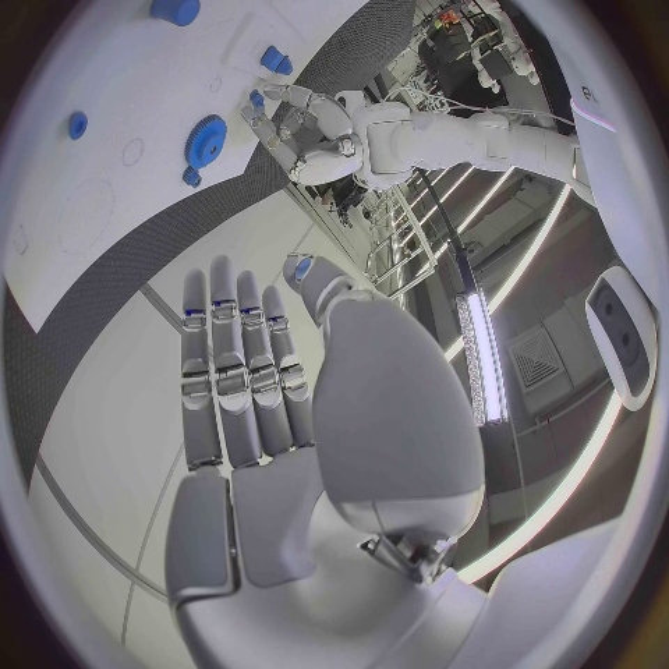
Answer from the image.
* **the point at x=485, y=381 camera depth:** 442 mm
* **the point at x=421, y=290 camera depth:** 2286 mm
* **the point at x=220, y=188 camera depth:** 285 mm
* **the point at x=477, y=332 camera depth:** 492 mm
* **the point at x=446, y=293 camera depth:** 1978 mm
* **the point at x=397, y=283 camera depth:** 2142 mm
